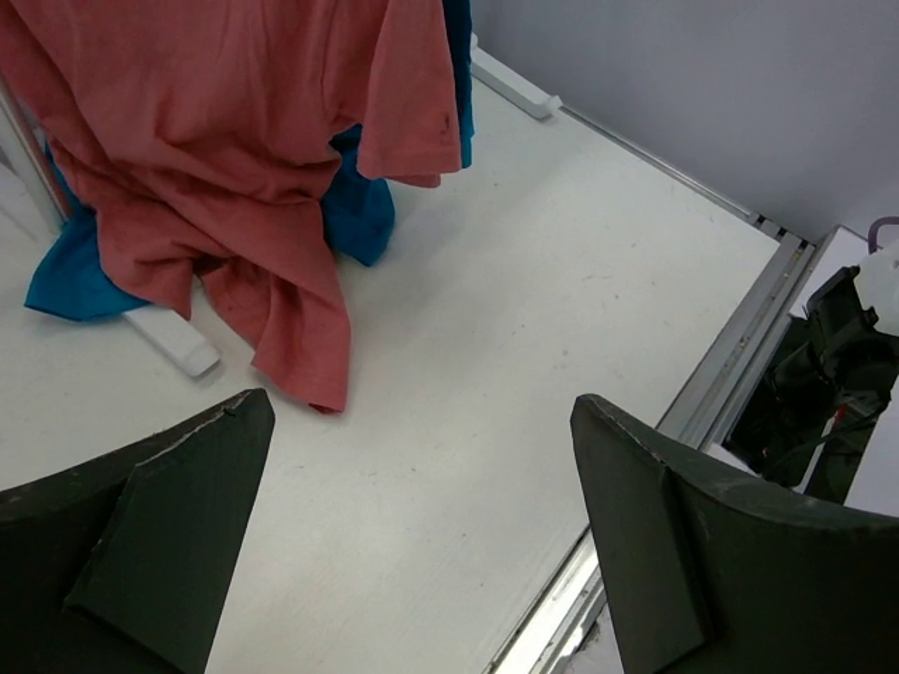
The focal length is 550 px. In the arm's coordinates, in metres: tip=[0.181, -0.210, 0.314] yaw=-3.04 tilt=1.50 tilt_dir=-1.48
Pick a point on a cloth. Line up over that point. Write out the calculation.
Cloth: pixel (188, 115)
Going straight down, the gripper lands at: (369, 606)
Gap right in the picture ≈ -0.183 m
Gap up in the picture ≈ 0.339 m
Picture right, in the arm's axes = (cos(yaw), sin(yaw)) = (cos(-3.04), sin(-3.04)) = (-0.995, -0.101)
Picture up, in the arm's axes = (-sin(yaw), cos(yaw)) = (0.101, -0.995)
Move = gap right * picture right + gap up * picture up = -0.183 * (-0.995, -0.101) + 0.339 * (0.101, -0.995) = (0.216, -0.319) m
New position = tip + move = (0.181, -0.210) + (0.216, -0.319) = (0.397, -0.529) m
Length of the move = sqrt(0.216^2 + (-0.319)^2) = 0.385 m
Lined up before the move (within 0.02 m)? 0.385 >= 0.02, so no
